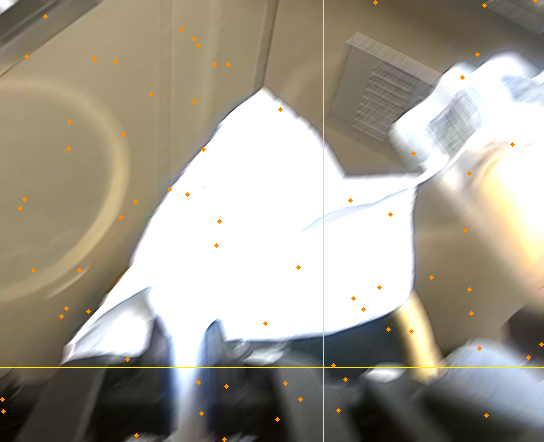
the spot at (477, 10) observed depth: 13 in
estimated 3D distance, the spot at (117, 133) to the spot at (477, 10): 9 in
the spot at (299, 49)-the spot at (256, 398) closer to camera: the spot at (256, 398)
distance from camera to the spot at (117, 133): 14 in
